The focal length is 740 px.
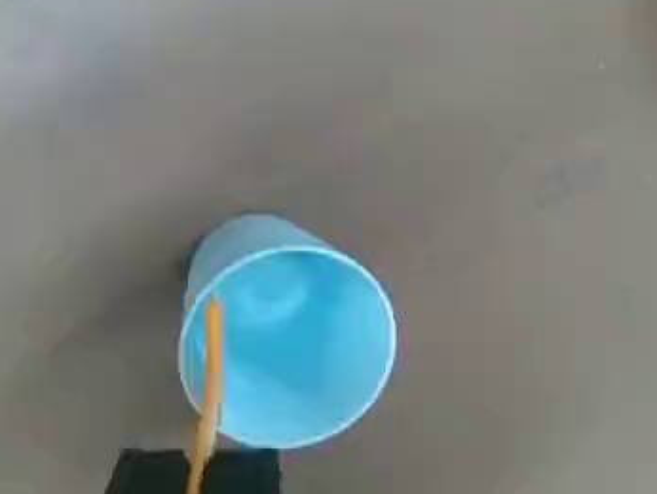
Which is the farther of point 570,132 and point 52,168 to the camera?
point 570,132

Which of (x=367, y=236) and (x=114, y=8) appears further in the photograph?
(x=367, y=236)

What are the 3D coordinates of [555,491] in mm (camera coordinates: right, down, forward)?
(122, 132, 409)

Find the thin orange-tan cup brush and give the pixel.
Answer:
(209, 405)

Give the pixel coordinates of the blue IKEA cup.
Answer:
(289, 335)

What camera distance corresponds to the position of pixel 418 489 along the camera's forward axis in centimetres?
38.3

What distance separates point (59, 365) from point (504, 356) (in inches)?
8.44

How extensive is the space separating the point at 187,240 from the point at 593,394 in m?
0.230

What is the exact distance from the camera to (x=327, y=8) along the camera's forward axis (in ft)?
1.001

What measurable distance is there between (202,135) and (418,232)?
10.9cm

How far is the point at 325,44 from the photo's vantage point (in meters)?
0.309

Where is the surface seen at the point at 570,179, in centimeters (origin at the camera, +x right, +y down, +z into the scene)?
(11.3, -3.2, 36.0)

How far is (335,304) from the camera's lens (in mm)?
307

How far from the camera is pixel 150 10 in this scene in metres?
0.285

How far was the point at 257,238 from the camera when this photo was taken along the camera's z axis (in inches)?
10.83

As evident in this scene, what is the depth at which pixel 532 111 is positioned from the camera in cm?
34.4

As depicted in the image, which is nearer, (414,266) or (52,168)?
(52,168)

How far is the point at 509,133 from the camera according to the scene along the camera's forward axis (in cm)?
34.4

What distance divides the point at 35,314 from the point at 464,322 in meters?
0.200
